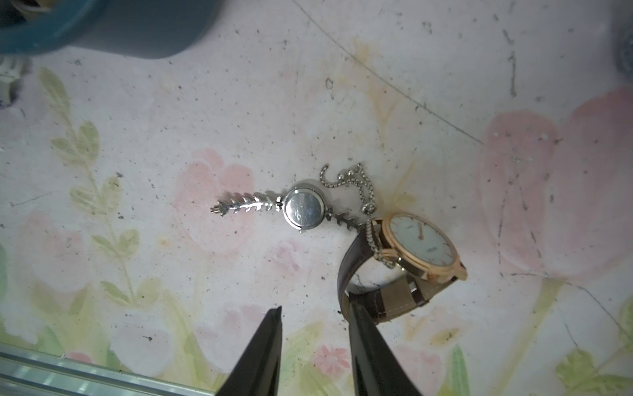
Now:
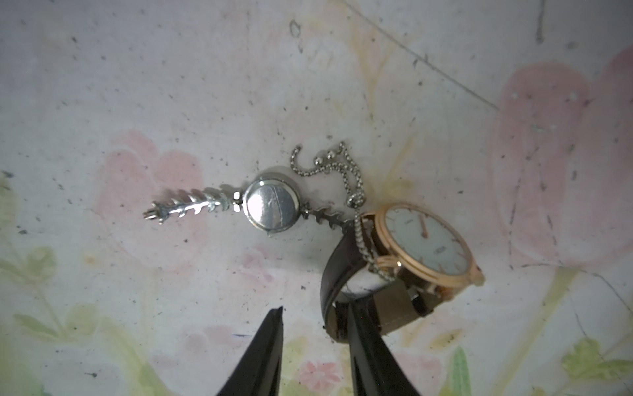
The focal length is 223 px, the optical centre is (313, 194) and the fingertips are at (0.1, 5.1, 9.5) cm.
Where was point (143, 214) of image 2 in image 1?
[211, 209]
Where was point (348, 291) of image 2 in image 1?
[360, 284]
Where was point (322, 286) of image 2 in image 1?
[338, 277]
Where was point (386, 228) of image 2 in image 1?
[390, 230]
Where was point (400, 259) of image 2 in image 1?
[400, 253]
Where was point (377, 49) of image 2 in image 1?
[388, 98]
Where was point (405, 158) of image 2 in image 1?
[409, 178]
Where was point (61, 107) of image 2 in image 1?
[163, 131]
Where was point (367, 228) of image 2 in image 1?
[376, 231]
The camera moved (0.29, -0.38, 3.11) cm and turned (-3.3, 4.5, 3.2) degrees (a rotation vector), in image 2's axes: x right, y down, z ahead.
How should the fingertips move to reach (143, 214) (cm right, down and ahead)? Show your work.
Same point in image 1: (211, 209)
Lens distortion: small
With the camera's turn undone = (211, 209) rotated by (3.3, -4.5, -3.2) degrees = (190, 203)
Disparity in x = 190 - 143 = 47 px
Pixels from centre = 190 - 313 = -123 px
Depth = (focal length * move right - pixels from centre * move ahead) / disparity = (223 * 0.29 - (-123) * 3.11) / 47 = (64.67 - (-382.53)) / 47 = 447.2 / 47 = 9.5 cm
Right of the camera = (x - centre x) * depth / focal length = (143 - 313) * 9.5 / 223 = -7.2 cm
Down from the camera = (y - centre y) * depth / focal length = (214 - 194) * 9.5 / 223 = 0.9 cm
From the fingertips = (right, down, depth) - fingertips = (-7.2, 0.9, 9.5) - (0.1, 5.1, 9.5) = (-7.3, -4.2, 0.0) cm
Would the fingertips close on that exact spot? no
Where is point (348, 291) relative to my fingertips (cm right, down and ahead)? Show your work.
Same point in image 1: (360, 284)
Lens distortion: small
With the camera's turn undone = (360, 284) rotated by (3.3, -4.5, -3.2) degrees = (346, 266)
Disparity in y = 266 - 291 = -25 px
Pixels from centre = 266 - 194 = 72 px
Depth = (focal length * move down - pixels from centre * move ahead) / disparity = (223 * (-0.38) - 72 * 3.11) / (-25) = (-84.74 - 223.92) / (-25) = -308.66 / (-25) = 12.3 cm
Right of the camera ~ 2.0 cm
Down from the camera ~ 5.0 cm
From the fingertips = (right, down, depth) - fingertips = (2.0, 5.0, 12.3) - (0.1, 5.1, 9.5) = (1.9, -0.1, 2.8) cm
Would the fingertips close on that exact spot? no
